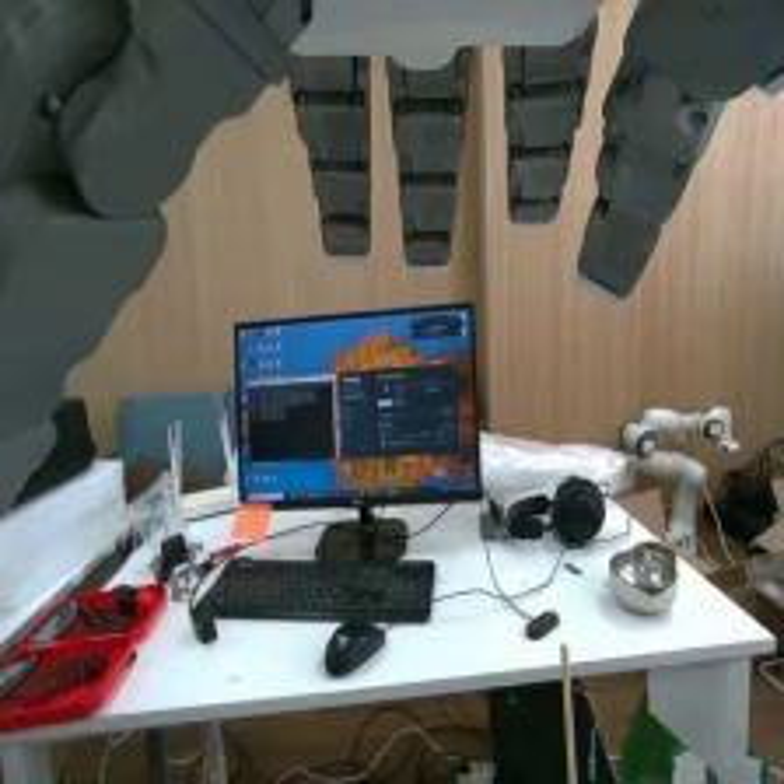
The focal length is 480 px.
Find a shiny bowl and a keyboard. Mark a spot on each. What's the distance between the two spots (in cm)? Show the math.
Shiny bowl: at (642, 579), depth ≈ 80.6 cm
Keyboard: at (376, 593), depth ≈ 88.7 cm
Offset across the image ≈ 45.5 cm
Depth offset = 88.7 - 80.6 = 8.1 cm
Distance = sqrt(offset across the image^2 + depth offset^2) = sqrt(45.5^2 + 8.1^2) = 46.2 cm
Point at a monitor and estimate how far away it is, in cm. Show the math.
Pixel: (362, 411)
Opposite edges: (240, 419), (475, 410)
Size in pixels = sqrt((475 - 240)^2 + (419 - 410)^2) = 235 px
Actual size ≈ 52.3 cm
Depth = focal length * actual size / size in pixels = 480 * 52.3 / 235 = 106.8 cm
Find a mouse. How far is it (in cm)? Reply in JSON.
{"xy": [351, 642], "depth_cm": 73.8}
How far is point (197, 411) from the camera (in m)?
2.511
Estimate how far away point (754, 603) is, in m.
1.933
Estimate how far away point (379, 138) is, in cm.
263.8
